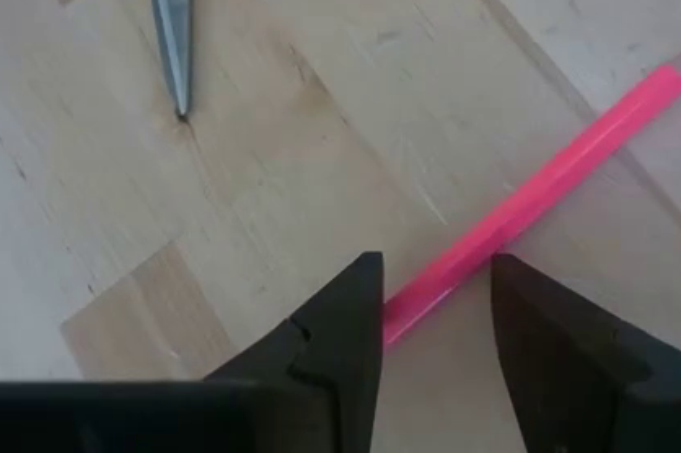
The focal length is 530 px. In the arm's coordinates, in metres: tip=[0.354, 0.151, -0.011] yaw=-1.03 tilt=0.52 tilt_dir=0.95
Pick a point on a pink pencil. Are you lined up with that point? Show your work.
Pink pencil: pixel (549, 180)
Where the gripper would land: (441, 272)
Error right in the picture ≈ 0.023 m
Error up in the picture ≈ 0.019 m
Picture right, in the arm's axes = (cos(yaw), sin(yaw)) = (cos(-1.03), sin(-1.03)) = (0.515, -0.857)
Picture up, in the arm's axes = (-sin(yaw), cos(yaw)) = (0.857, 0.515)
Move = error right * picture right + error up * picture up = 0.023 * (0.515, -0.857) + 0.019 * (0.857, 0.515) = (0.028, -0.010) m
New position = tip + move = (0.354, 0.151) + (0.028, -0.010) = (0.382, 0.141) m
Distance to move = sqrt(0.028^2 + (-0.010)^2) = 0.030 m
Lined up (within 0.02 m)? 0.030 >= 0.02, so no
